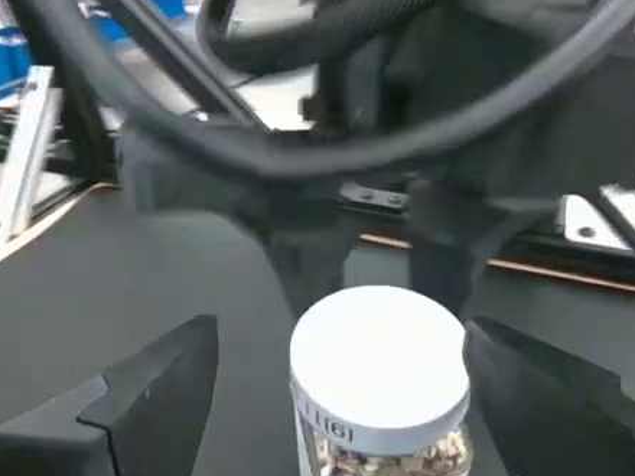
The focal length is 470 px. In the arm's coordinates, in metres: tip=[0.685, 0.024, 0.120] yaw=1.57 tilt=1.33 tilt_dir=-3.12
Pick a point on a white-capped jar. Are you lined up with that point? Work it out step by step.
White-capped jar: at (378, 372)
Where the gripper would land, going straight down: (345, 346)
Error right in the picture: about 0.007 m
Error up in the picture: about -0.008 m
Picture right, in the arm's axes = (cos(yaw), sin(yaw)) = (cos(1.57), sin(1.57)) = (0.001, 1.000)
Picture up, in the arm's axes = (-sin(yaw), cos(yaw)) = (-1.000, 0.001)
Move = error right * picture right + error up * picture up = 0.007 * (0.001, 1.000) + (-0.008) * (-1.000, 0.001) = (0.008, 0.007) m
New position = tip + move = (0.685, 0.024) + (0.008, 0.007) = (0.693, 0.031) m
Length of the move = sqrt(0.008^2 + 0.007^2) = 0.011 m
Lined up (within 0.02 m)? 0.011 < 0.02, so yes
